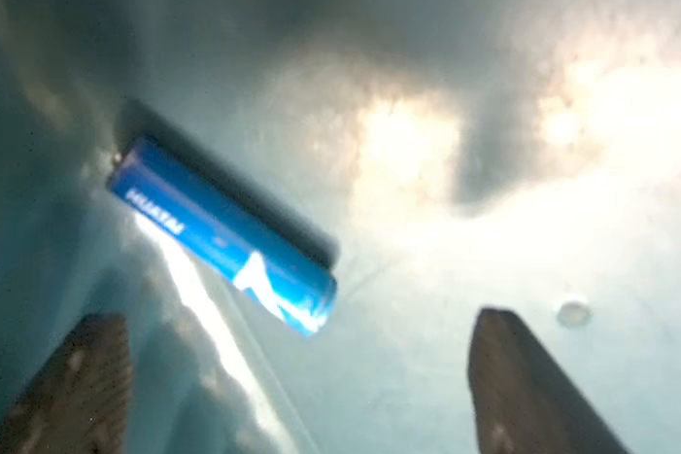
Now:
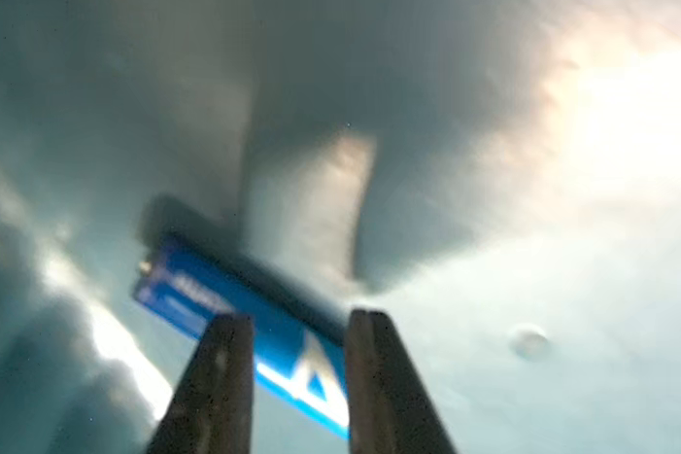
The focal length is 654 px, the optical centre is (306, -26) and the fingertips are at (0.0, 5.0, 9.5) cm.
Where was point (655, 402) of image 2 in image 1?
[678, 374]
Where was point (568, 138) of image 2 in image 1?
[621, 125]
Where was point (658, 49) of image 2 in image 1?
out of view
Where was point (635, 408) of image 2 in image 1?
[660, 379]
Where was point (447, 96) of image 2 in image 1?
[506, 79]
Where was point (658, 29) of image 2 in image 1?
out of view
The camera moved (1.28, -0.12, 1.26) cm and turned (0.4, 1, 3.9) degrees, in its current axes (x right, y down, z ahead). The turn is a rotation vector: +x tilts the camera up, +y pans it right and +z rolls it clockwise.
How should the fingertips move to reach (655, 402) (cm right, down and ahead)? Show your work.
In image 1: (678, 374)
Lens distortion: small
Without the rotation = (678, 374) rotated by (-0.4, -1, -3.9) degrees = (691, 350)
Disparity in y = 350 − 402 = -52 px
Pixels from centre = 350 − (-26) = 376 px
Depth = (focal length × move down − pixels from centre × move ahead) ÷ disparity = (654 × (-0.12) − 376 × 1.26) ÷ (-52) = (-78.48 − 473.76) ÷ (-52) = -552.24 ÷ (-52) = 10.6 cm
Right of the camera ≈ 5.7 cm
Down from the camera ≈ 6.5 cm
From the fingertips = (right, down, depth) − fingertips = (5.7, 6.5, 10.6) − (0.0, 5.0, 9.5) = (5.7, 1.5, 1.1) cm
Between the fingers? no
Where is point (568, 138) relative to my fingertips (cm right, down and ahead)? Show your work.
In image 1: (621, 125)
Lens distortion: small
Without the rotation = (621, 125) rotated by (-0.4, -1, -3.9) degrees = (617, 107)
Disparity in x = 617 − 568 = 49 px
Pixels from centre = 617 − 306 = 311 px
Depth = (focal length × move right − pixels from centre × move ahead) ÷ disparity = (654 × 1.28 − 311 × 1.26) ÷ 49 = (837.12 − 391.86) ÷ 49 = 445.26 ÷ 49 = 9.1 cm
Right of the camera ≈ 3.7 cm
Down from the camera ≈ 2.1 cm
From the fingertips = (right, down, depth) − fingertips = (3.7, 2.1, 9.1) − (0.0, 5.0, 9.5) = (3.7, -2.9, -0.4) cm
Between the fingers? no
